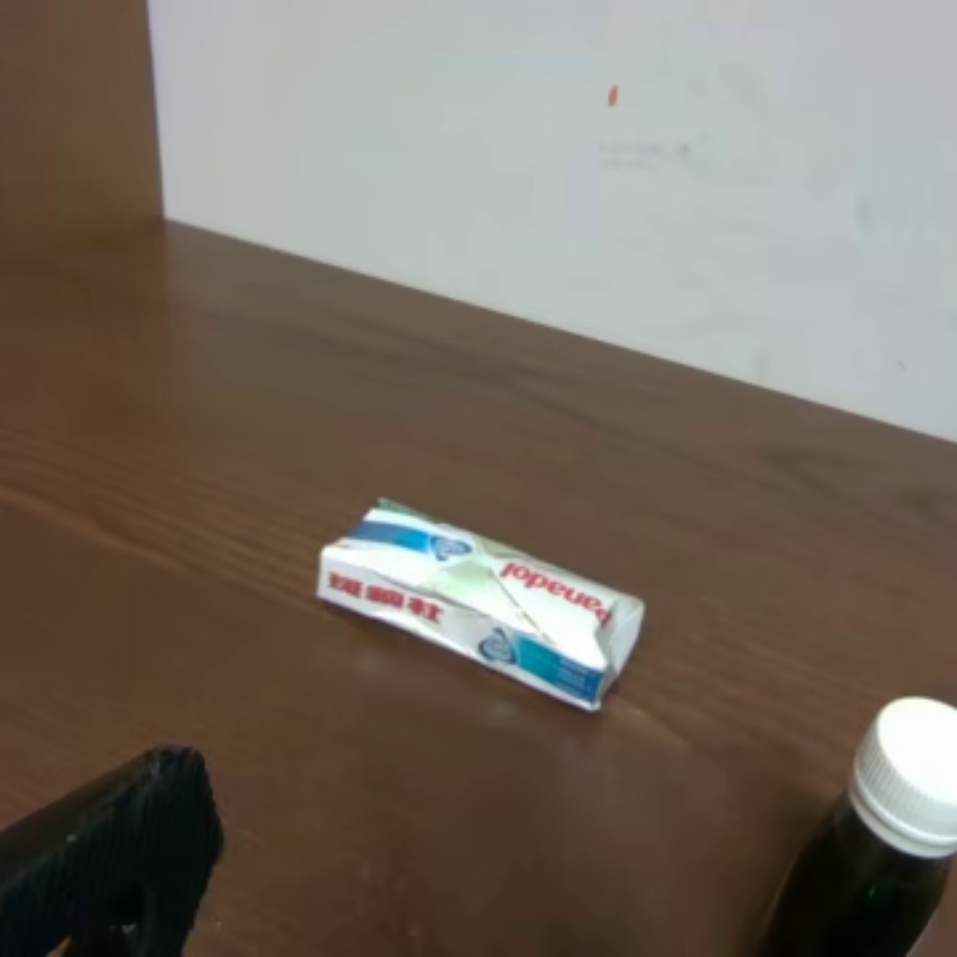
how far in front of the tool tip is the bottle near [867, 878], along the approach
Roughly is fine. Approximately 6 centimeters.
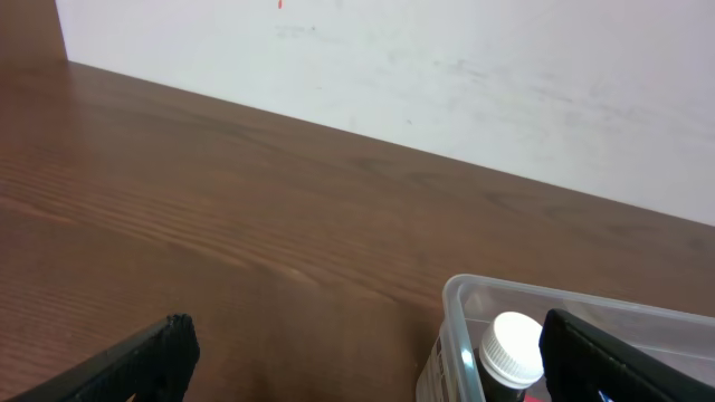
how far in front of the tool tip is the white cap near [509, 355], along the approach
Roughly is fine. Approximately 4 centimeters.
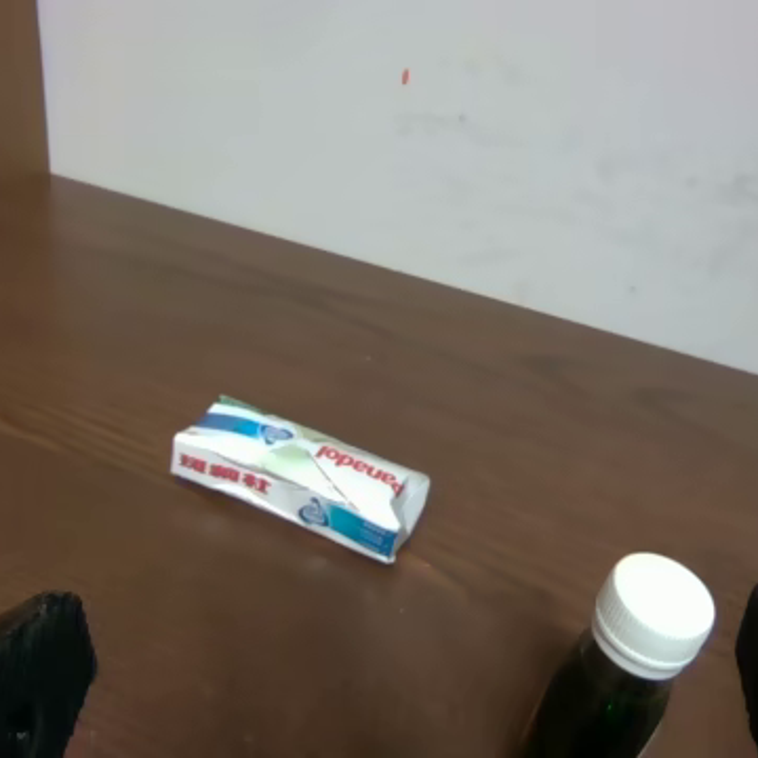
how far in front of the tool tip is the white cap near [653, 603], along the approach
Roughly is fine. Approximately 7 centimeters.
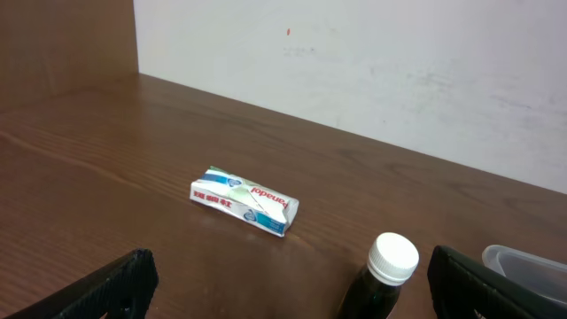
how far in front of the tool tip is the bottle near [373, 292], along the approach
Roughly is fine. Approximately 6 centimeters.
